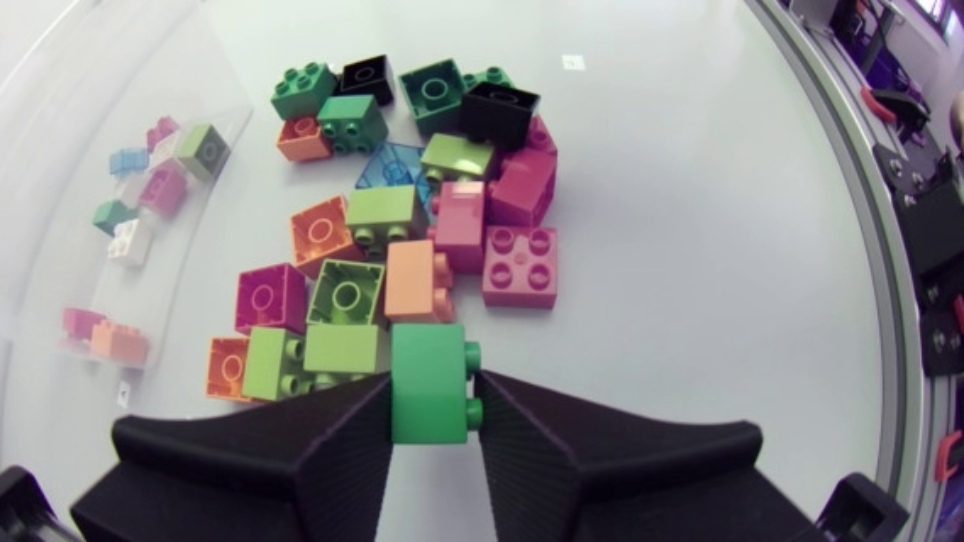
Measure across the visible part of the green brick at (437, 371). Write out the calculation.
Actual size ≈ 3.2 cm
Opposite edges: (437, 324), (437, 442)
Size in the image = 442 − 324 = 118 px
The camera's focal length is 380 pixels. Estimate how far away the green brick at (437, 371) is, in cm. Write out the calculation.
Distance = focal length × actual size ÷ size in the image = 380 × 3.2 ÷ 118 = 10.3 cm
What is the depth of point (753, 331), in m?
0.14
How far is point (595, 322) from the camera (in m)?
0.16
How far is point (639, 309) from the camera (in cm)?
15.9
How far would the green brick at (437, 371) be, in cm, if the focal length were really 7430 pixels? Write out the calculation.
Distance = focal length × actual size ÷ size in the image = 7430 × 3.2 ÷ 118 = 201.5 cm
